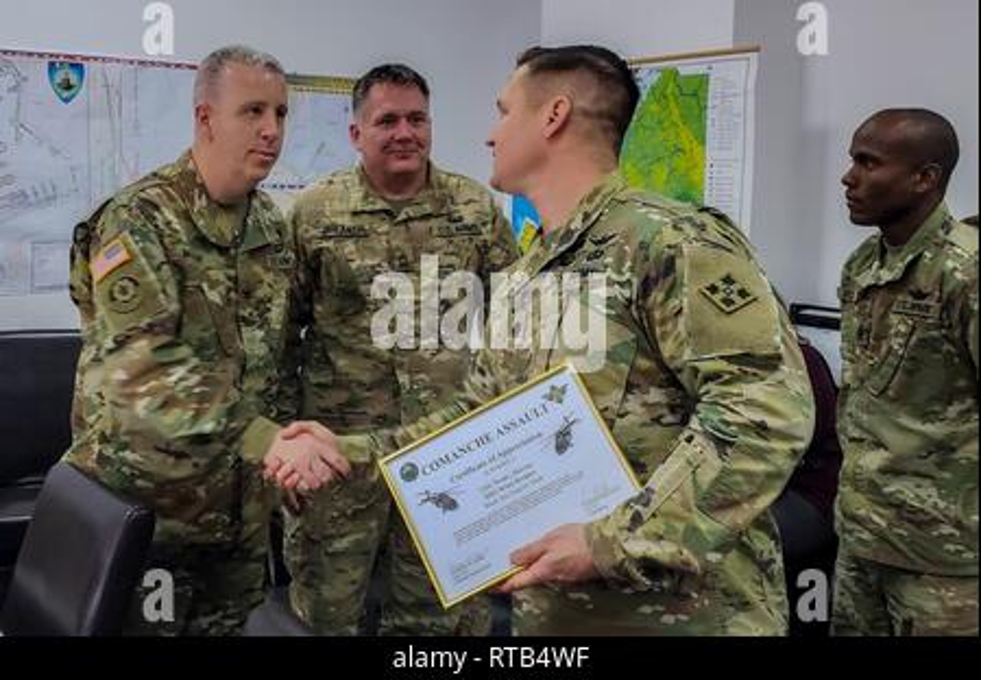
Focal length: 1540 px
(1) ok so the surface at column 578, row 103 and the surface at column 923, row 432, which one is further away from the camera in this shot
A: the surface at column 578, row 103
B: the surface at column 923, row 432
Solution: B
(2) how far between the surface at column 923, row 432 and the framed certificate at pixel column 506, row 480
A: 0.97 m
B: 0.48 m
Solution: A
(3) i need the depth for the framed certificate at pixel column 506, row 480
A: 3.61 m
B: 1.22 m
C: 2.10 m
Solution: C
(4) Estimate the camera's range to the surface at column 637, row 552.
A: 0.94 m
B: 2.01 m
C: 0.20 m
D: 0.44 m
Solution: B
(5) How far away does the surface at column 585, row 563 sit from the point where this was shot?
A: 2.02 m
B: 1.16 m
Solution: A
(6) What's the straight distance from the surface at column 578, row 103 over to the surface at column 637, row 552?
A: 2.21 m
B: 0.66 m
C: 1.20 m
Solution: B
